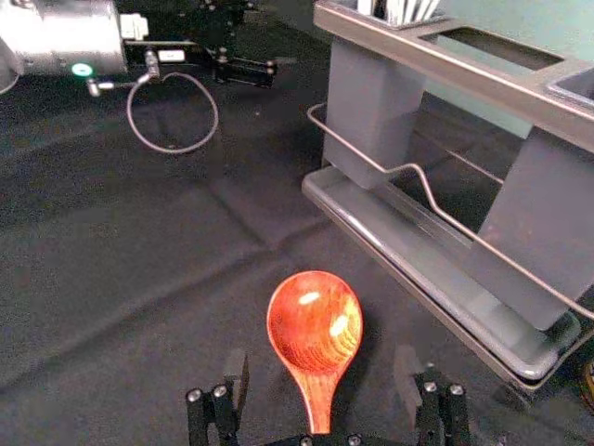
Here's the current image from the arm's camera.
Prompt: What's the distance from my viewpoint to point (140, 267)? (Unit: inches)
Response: Around 12.2 inches.

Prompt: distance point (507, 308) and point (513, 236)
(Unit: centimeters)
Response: Roughly 8.4 centimeters.

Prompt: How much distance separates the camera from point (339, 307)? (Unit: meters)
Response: I'd say 0.243 meters.

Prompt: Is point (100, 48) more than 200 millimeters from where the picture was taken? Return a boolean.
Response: true

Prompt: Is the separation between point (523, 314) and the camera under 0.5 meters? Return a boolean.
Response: true

